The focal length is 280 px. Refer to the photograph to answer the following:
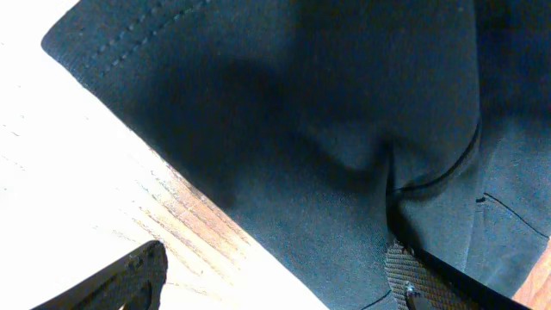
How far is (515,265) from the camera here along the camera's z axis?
181mm

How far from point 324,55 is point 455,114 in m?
0.065

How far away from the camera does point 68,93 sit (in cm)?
8.0

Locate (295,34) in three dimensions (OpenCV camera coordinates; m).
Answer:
(0.005, -0.035, 0.081)

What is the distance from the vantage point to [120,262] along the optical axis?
74 mm

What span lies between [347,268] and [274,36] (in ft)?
0.366

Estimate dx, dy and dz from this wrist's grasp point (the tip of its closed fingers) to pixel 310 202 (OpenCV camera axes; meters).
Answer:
(0.014, -0.014, 0.020)

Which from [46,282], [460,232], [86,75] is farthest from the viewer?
[460,232]

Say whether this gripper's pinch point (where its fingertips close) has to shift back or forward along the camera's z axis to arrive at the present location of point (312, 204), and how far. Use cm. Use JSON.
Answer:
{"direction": "forward", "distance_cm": 2.1}

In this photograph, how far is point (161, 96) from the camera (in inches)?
3.23

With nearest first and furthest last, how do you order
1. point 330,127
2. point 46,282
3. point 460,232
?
point 330,127
point 46,282
point 460,232

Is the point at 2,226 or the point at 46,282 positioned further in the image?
the point at 46,282

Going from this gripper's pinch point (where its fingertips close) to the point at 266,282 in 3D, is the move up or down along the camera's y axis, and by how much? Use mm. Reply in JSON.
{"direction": "down", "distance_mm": 41}

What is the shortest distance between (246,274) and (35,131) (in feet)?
0.379

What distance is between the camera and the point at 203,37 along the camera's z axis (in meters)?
0.076

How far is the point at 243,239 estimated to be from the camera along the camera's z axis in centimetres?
13.5

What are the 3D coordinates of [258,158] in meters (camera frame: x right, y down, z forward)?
(-0.007, 0.001, 0.102)

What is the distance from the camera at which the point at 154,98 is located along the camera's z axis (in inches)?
3.22

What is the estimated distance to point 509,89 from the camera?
0.374ft

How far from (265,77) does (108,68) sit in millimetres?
43

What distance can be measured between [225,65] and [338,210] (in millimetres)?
74

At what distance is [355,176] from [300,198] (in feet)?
0.079

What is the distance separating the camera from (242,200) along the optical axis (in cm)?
11.2

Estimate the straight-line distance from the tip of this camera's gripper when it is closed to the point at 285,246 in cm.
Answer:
3.4

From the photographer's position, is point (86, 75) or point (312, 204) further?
point (312, 204)

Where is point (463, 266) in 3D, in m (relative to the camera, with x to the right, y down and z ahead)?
(0.116, 0.069, 0.172)

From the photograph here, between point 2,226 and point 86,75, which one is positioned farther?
point 2,226
